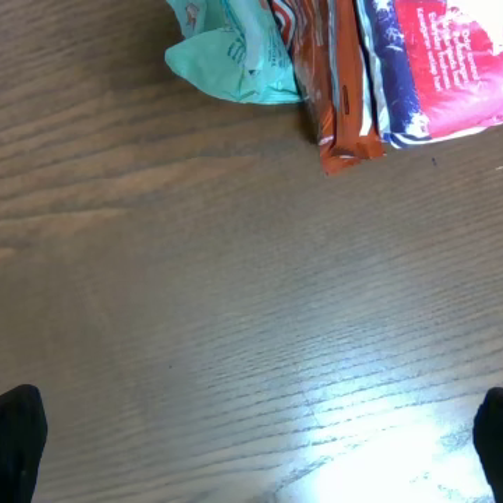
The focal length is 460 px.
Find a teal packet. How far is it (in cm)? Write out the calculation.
Pixel: (229, 57)
Edges: (166, 51), (287, 51)
Apparent span = 287 - 166 = 121 px
Physical span ≈ 6.4 cm
Depth = focal length * physical span / apparent span = 460 * 6.4 / 121 = 24.3 cm
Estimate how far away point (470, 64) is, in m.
0.209
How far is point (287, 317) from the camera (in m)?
0.272
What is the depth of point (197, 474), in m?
0.281
